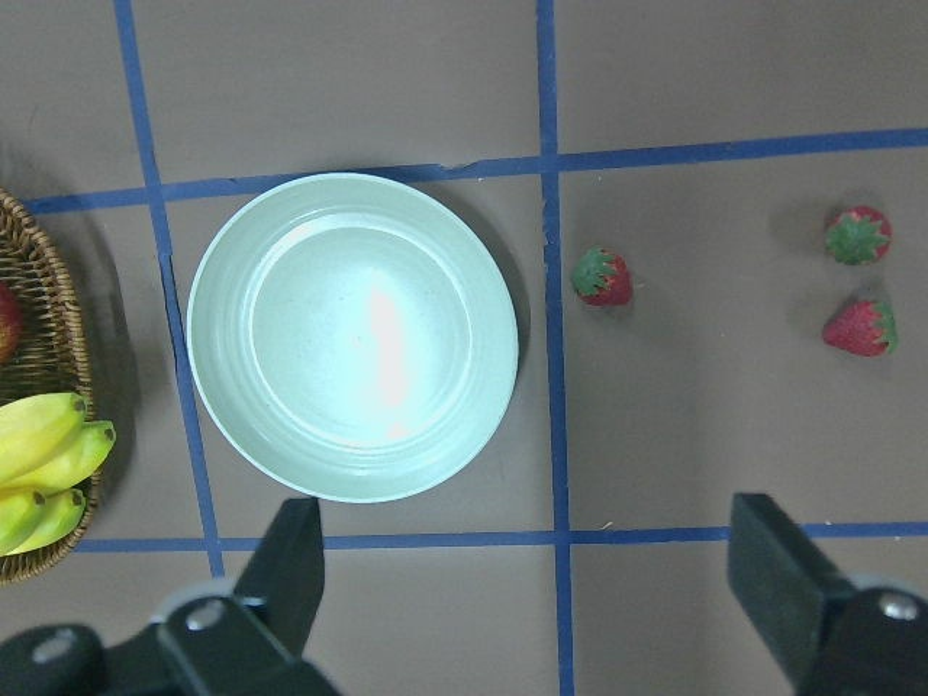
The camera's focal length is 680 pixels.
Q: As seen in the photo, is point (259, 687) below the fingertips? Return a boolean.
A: true
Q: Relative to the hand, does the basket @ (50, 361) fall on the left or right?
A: left
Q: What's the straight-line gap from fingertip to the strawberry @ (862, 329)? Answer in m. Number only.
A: 0.293
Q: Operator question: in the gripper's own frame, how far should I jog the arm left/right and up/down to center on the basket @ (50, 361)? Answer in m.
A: left: 0.289, down: 0.027
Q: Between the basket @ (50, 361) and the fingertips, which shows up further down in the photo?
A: the fingertips
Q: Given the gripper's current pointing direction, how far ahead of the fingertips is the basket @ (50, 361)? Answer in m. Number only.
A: 0.266
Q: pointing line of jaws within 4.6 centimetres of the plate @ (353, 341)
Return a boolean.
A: false
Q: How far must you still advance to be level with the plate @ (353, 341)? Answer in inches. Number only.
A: 10.1
